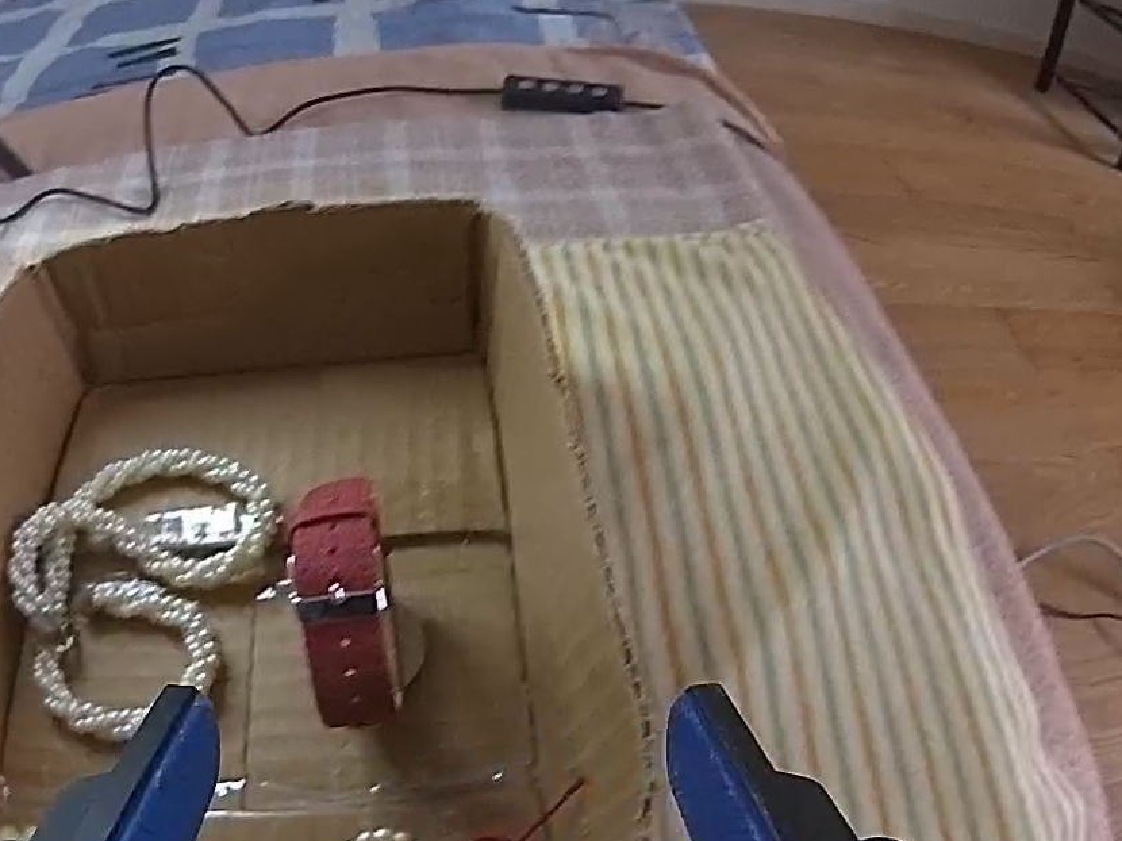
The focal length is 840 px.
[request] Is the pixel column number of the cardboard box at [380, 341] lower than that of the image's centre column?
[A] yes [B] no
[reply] [A] yes
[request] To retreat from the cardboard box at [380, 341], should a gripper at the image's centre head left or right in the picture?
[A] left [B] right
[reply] [B] right
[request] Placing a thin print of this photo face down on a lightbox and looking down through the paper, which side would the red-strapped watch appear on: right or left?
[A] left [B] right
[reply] [B] right
